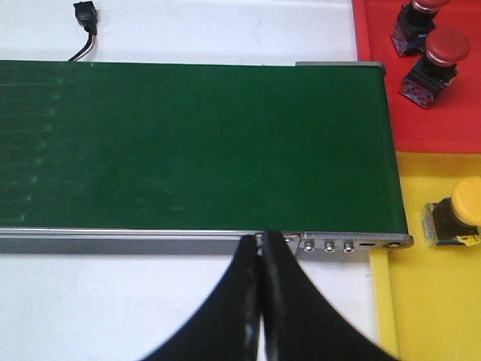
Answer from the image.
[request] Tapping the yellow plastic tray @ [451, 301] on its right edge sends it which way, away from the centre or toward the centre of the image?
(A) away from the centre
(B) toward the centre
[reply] B
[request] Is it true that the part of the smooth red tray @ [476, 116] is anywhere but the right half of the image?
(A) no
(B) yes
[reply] A
